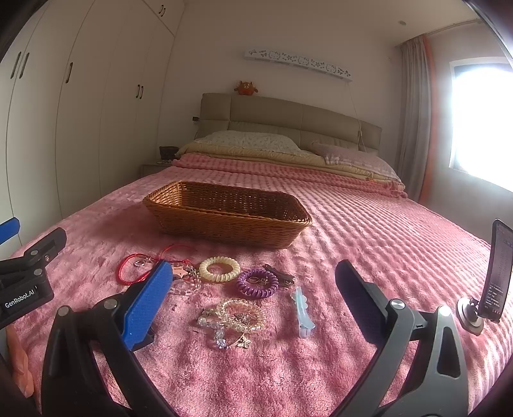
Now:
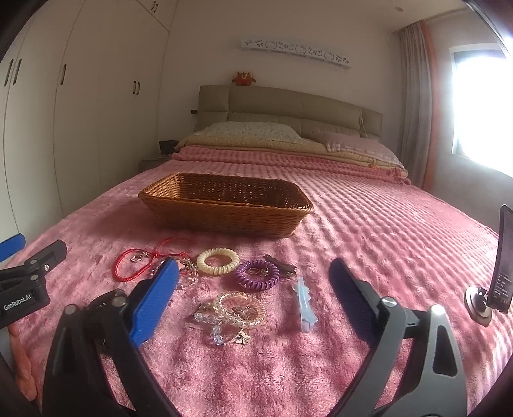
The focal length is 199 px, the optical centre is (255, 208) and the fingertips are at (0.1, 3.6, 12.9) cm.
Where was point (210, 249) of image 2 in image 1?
[212, 257]
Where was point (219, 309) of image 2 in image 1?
[222, 314]
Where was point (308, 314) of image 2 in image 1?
[306, 321]
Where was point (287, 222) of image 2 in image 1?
[286, 234]
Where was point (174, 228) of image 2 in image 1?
[175, 235]
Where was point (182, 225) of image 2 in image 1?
[184, 233]
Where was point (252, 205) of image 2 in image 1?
[253, 217]
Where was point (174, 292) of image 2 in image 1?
[176, 296]
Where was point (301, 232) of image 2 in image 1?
[299, 243]
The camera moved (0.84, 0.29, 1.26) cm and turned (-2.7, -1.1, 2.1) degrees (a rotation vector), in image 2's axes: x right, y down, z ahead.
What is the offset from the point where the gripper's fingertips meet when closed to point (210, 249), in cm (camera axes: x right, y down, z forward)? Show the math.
In image 1: (212, 257)
Lens distortion: small
Corrected for the turn = (212, 257) rotated by (2.7, 1.1, -2.1) degrees = (218, 248)
Shift in x = 218 - 210 = 8 px, too small to triangulate
Estimated depth ≈ 27.9 cm
Right of the camera ≈ -6.6 cm
Down from the camera ≈ 5.8 cm
Offset = (right, down, depth) - fingertips = (-6.6, 5.8, 27.9) - (0.1, 3.6, 12.9) = (-6.7, 2.2, 15.0) cm
Is that point where the fingertips would close? no
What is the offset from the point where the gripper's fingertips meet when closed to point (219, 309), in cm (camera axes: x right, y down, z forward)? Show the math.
In image 1: (222, 314)
Lens distortion: too large to triangulate
Estimated depth ≈ 18.1 cm
Right of the camera ≈ -3.7 cm
Down from the camera ≈ 10.2 cm
Offset = (right, down, depth) - fingertips = (-3.7, 10.2, 18.1) - (0.1, 3.6, 12.9) = (-3.8, 6.6, 5.2) cm
Is that point where the fingertips would close? no
